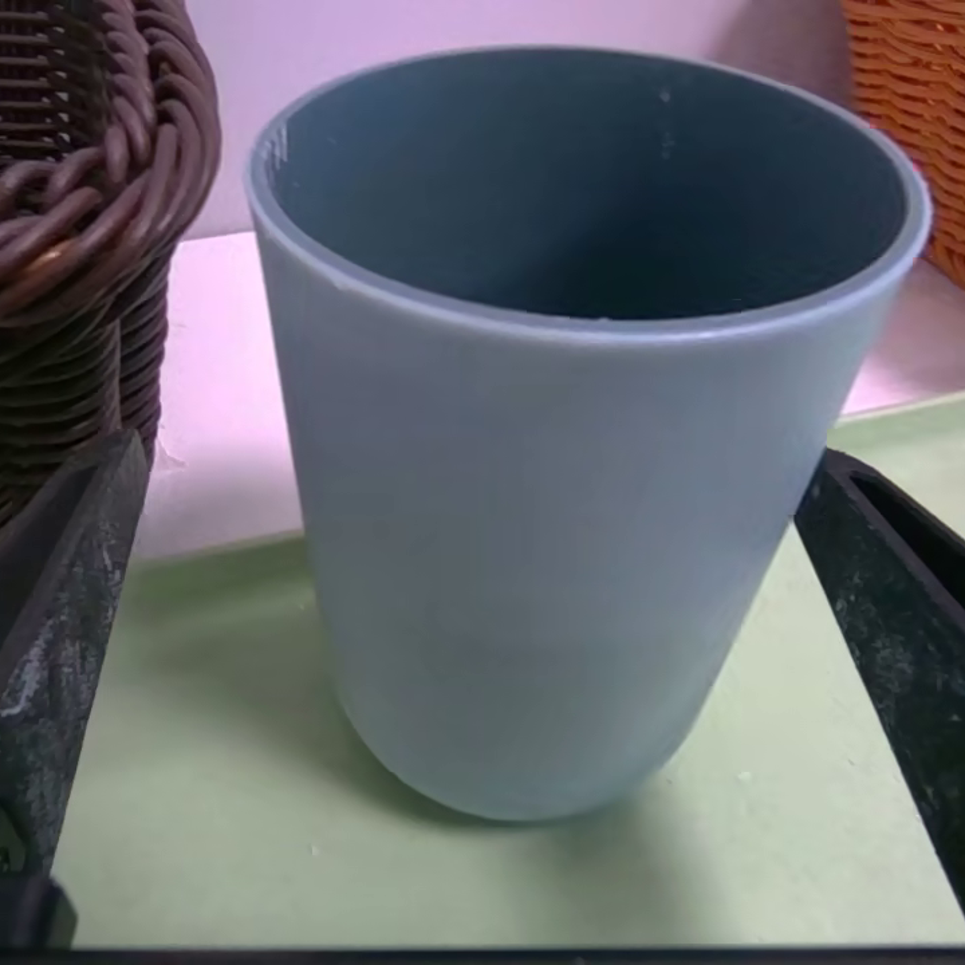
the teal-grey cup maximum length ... 10.8 centimeters.
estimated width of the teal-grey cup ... 6.6 centimeters.
